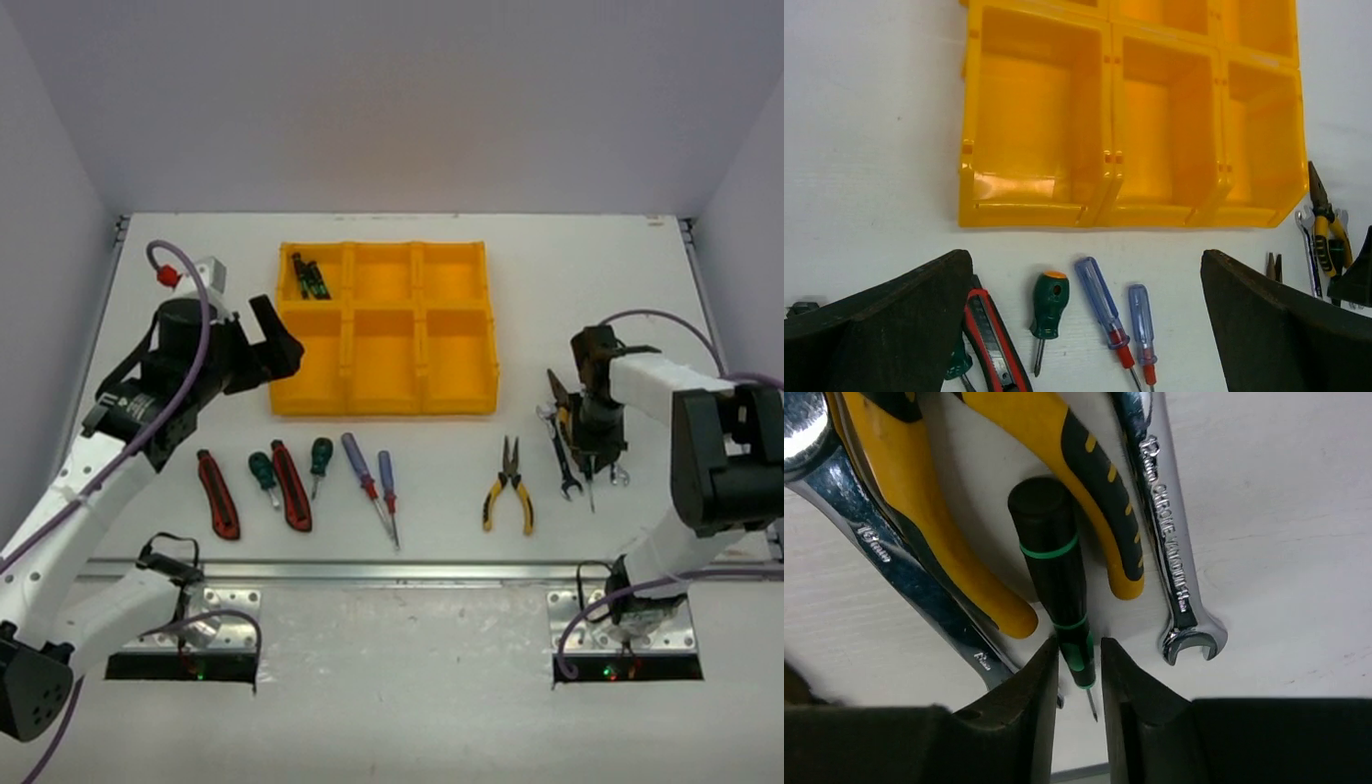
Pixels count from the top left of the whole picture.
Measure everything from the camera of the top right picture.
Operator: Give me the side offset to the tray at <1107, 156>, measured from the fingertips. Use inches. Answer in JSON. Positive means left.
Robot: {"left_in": -0.5}
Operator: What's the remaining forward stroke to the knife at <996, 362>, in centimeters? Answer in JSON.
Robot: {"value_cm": 2.8}
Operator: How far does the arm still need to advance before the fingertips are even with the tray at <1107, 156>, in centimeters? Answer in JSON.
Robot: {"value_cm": 15.8}
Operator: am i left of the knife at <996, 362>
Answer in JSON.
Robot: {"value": false}
